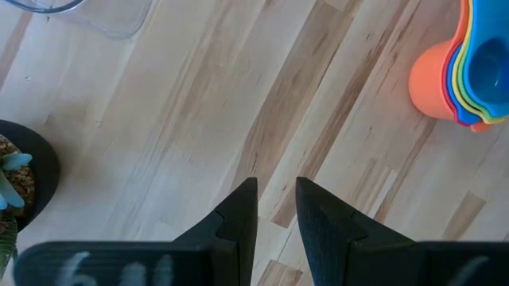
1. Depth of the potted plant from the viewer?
about 0.175 meters
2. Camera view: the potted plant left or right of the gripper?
left
